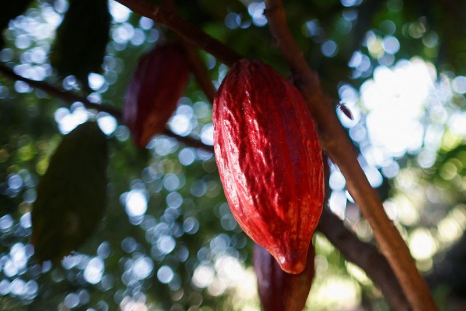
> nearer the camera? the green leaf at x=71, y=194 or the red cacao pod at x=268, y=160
The red cacao pod.
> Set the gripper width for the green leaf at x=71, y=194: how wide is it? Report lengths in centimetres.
7.6 centimetres
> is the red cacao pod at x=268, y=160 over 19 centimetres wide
no
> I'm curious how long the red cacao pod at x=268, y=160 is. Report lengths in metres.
I make the red cacao pod at x=268, y=160 about 0.181 metres.
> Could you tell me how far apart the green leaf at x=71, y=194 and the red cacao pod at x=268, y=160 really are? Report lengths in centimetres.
approx 29.2 centimetres
